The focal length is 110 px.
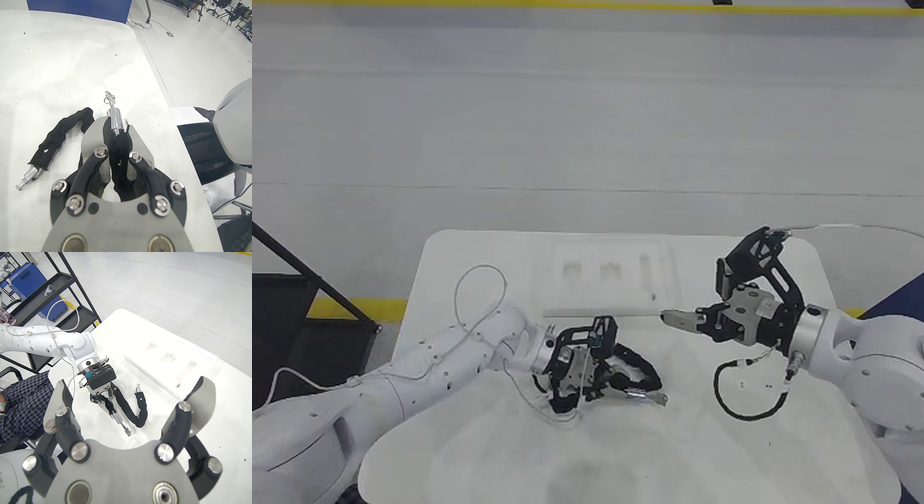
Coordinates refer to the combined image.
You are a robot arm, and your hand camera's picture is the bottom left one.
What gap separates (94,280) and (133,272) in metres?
0.736

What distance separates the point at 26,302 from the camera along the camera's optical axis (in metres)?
0.852

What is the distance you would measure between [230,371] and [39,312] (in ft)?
7.741

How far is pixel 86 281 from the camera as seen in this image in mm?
2040

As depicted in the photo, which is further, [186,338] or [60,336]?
[186,338]

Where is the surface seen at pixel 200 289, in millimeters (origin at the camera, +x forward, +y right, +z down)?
(1231, 900, -1069)

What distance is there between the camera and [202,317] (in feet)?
3.625

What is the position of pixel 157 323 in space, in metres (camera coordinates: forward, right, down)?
(1.219, 0.347, -0.599)

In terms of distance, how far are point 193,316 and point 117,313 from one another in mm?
958

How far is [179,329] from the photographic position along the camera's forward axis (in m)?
1.130

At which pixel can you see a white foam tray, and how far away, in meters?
(158,368), 0.439 meters

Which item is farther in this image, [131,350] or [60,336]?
[131,350]

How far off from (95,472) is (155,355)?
454mm

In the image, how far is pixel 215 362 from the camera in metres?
0.382

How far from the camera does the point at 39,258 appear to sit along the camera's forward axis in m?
3.396

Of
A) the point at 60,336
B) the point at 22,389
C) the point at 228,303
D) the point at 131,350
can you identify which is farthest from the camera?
the point at 228,303

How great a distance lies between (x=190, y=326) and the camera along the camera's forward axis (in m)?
1.110

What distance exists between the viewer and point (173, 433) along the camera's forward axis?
6.9 cm
